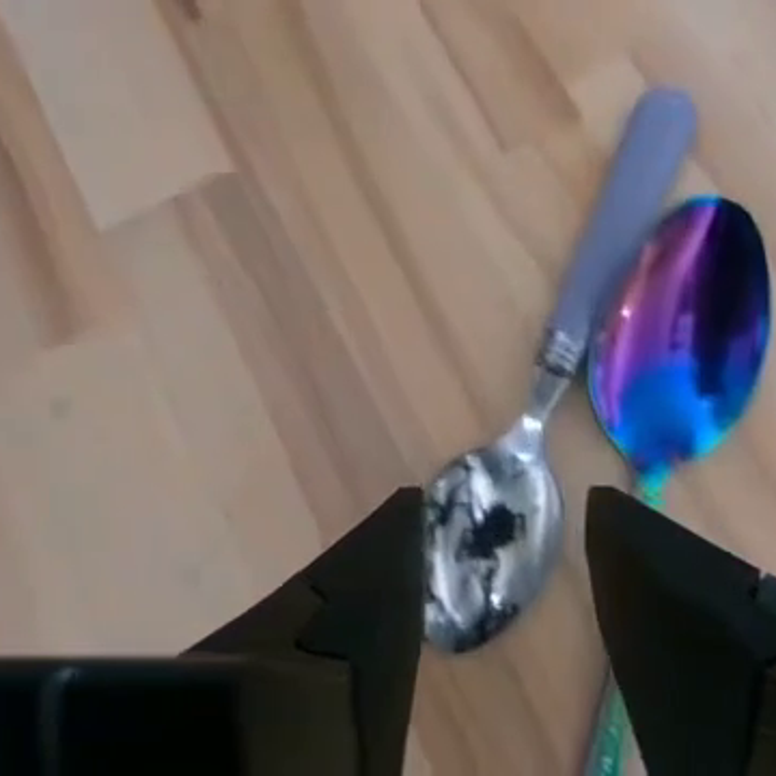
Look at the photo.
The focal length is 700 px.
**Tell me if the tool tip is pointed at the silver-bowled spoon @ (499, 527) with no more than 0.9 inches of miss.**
No.

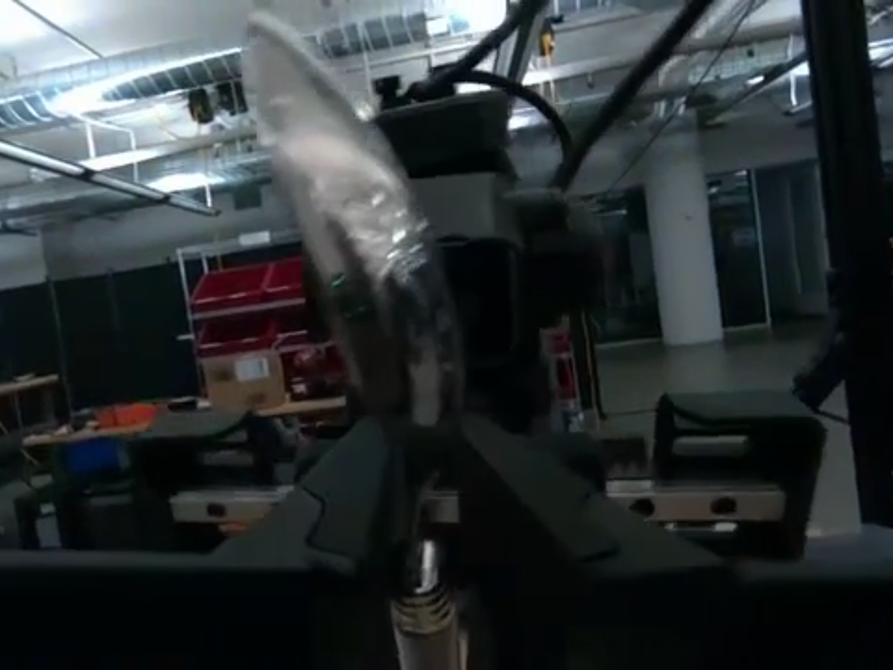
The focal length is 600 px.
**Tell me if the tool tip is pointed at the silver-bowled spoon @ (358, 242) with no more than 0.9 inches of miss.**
No.

